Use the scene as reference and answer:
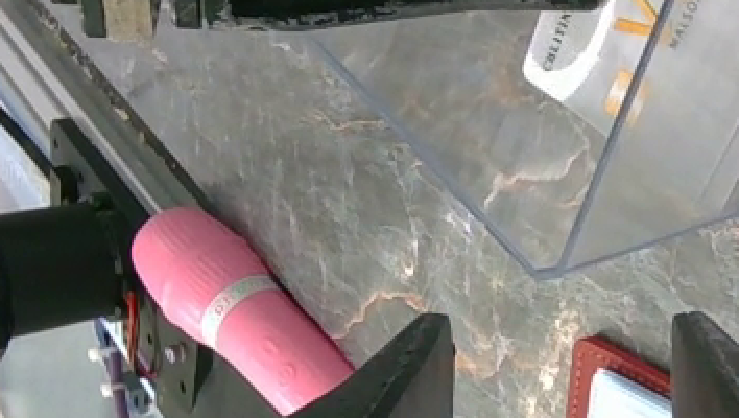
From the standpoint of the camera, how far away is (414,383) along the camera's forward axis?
0.364 feet

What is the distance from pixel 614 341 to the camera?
0.233 meters

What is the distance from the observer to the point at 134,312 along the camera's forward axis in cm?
50.2

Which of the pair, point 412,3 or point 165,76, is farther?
point 165,76

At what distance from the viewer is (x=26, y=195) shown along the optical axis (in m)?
0.670

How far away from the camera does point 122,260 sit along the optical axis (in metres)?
0.499

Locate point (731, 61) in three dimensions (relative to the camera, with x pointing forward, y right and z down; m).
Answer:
(0.172, 0.073, -0.030)

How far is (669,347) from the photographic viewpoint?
21.7 cm

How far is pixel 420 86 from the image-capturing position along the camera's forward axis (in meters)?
0.287

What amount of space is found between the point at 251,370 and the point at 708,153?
0.233m

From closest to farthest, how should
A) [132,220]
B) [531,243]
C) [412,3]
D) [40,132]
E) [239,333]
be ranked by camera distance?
[412,3] → [531,243] → [239,333] → [132,220] → [40,132]

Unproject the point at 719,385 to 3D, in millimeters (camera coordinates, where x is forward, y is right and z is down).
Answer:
(100, 41, 21)

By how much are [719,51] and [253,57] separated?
23.5 cm

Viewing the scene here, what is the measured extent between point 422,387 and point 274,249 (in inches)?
10.99

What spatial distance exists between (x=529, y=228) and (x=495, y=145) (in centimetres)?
2.7

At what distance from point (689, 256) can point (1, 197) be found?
2.048ft

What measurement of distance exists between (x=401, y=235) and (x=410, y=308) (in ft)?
0.083

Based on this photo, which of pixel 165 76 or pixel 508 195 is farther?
pixel 165 76

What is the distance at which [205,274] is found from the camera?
39.5 cm

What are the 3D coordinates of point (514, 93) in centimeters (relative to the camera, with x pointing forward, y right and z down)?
(25.0, 4.1, -3.2)

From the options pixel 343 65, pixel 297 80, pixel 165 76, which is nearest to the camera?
pixel 343 65

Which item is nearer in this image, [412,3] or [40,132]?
[412,3]

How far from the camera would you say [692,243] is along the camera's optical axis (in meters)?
0.205
